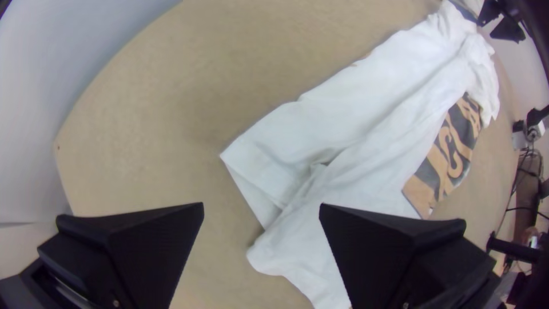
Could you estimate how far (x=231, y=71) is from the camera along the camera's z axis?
0.21 meters

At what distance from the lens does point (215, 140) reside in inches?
7.96

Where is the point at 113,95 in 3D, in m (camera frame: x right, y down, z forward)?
(-0.210, -0.090, 0.214)

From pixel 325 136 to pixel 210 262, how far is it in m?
0.19

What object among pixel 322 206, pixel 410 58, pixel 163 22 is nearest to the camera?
pixel 322 206

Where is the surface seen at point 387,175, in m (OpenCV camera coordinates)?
(0.145, 0.020, 0.191)

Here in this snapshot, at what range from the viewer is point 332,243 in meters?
0.09

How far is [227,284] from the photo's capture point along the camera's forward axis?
0.630ft

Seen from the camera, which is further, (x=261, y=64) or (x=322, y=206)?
(x=261, y=64)

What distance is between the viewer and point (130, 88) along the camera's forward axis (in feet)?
0.70

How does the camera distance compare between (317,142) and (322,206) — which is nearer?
(322,206)

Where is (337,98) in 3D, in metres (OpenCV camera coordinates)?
(0.084, -0.066, 0.199)

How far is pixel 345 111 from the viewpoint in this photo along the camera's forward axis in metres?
0.20

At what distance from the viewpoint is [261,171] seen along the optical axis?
19.0 cm

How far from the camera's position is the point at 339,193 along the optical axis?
19.2 cm

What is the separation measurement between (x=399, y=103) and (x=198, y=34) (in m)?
0.27

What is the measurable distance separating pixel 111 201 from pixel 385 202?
0.34 metres

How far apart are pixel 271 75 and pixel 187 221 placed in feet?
0.57

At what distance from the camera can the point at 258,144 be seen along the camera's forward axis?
0.621 feet

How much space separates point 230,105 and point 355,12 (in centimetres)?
23.5

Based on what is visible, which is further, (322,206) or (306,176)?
(306,176)

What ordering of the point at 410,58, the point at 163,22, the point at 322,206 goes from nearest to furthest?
the point at 322,206 → the point at 410,58 → the point at 163,22

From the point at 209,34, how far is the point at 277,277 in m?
0.30
